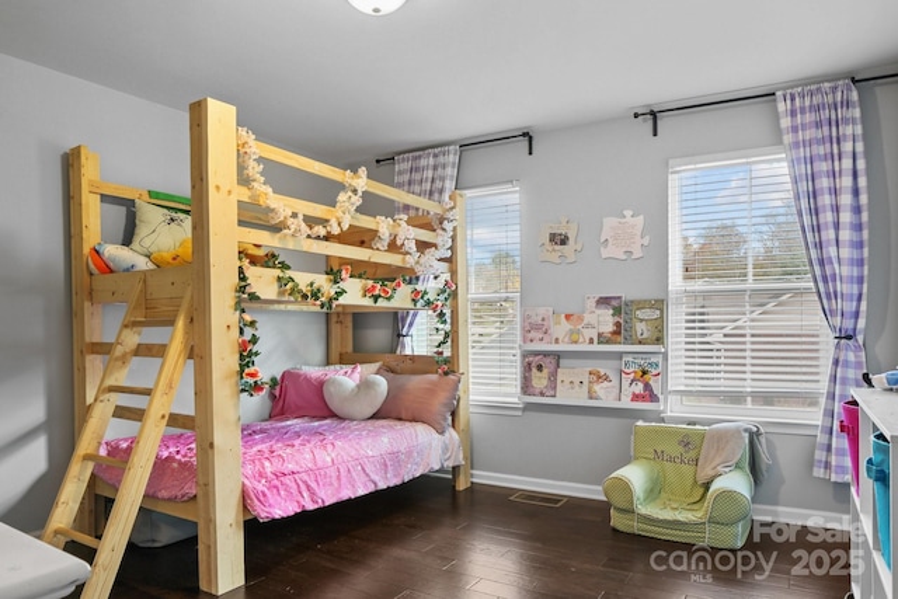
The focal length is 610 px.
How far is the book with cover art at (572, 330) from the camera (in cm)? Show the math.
Edges: (552, 328), (598, 328)
Real span ≈ 31.4 cm
Apparent span = 598 - 552 = 46 px
Distance from the camera = focal length × real span / apparent span = 610 × 31.4 / 46 = 416.4 cm
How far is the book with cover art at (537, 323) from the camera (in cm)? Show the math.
Edges: (537, 307), (537, 343)
Real span ≈ 26.1 cm
Apparent span = 343 - 307 = 36 px
Distance from the camera = focal length × real span / apparent span = 610 × 26.1 / 36 = 442.2 cm
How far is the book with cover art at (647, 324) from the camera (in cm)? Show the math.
Edges: (647, 299), (647, 345)
Real span ≈ 29.9 cm
Apparent span = 345 - 299 = 46 px
Distance from the camera = focal length × real span / apparent span = 610 × 29.9 / 46 = 396.5 cm
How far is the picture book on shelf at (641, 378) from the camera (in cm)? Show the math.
Edges: (641, 353), (641, 404)
Real span ≈ 32.6 cm
Apparent span = 404 - 353 = 51 px
Distance from the camera = focal length × real span / apparent span = 610 × 32.6 / 51 = 389.9 cm
